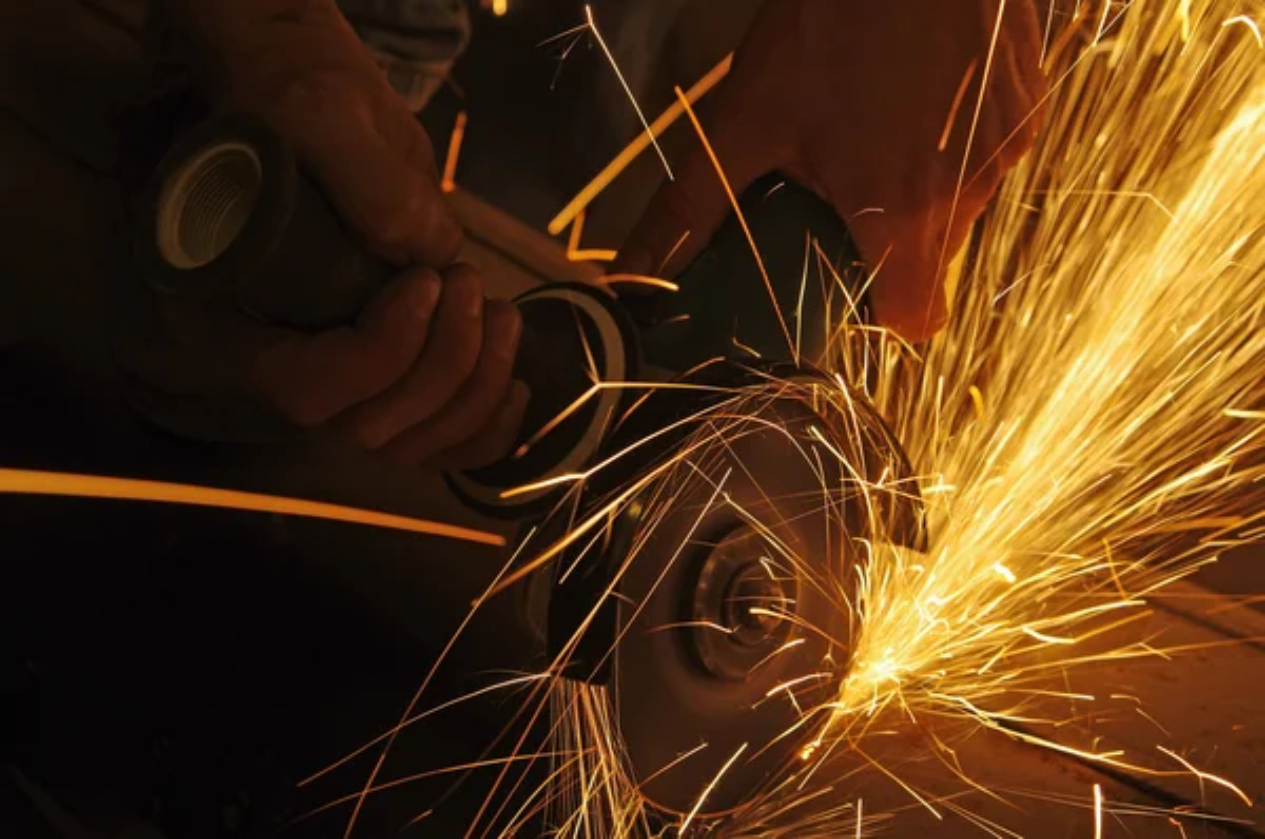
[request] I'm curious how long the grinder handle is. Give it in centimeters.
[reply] 12.3 centimetres
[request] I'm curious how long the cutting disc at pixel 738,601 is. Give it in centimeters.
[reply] 12.3 centimetres
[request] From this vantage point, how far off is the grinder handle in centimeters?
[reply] 38.2 centimetres
